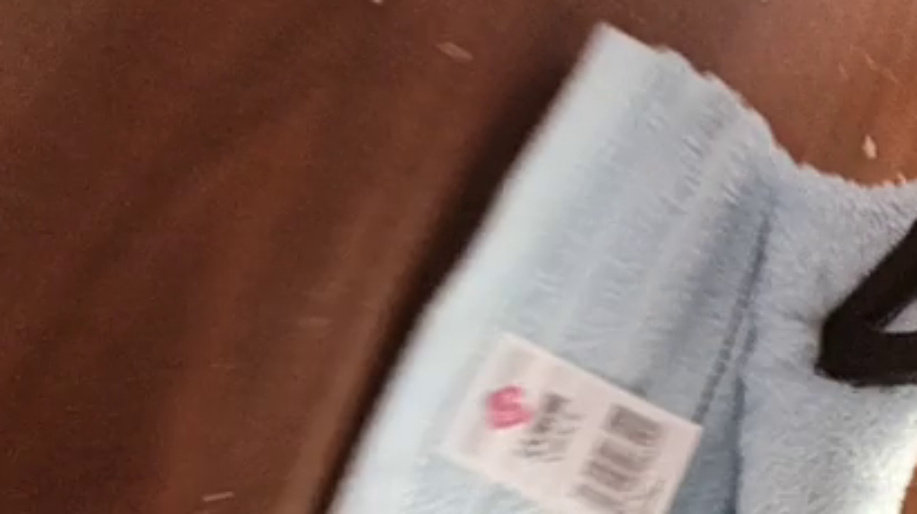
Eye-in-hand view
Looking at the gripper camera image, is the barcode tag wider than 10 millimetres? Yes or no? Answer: Yes.
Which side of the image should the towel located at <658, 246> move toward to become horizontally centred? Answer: Left.
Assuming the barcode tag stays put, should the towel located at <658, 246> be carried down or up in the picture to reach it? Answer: Down.
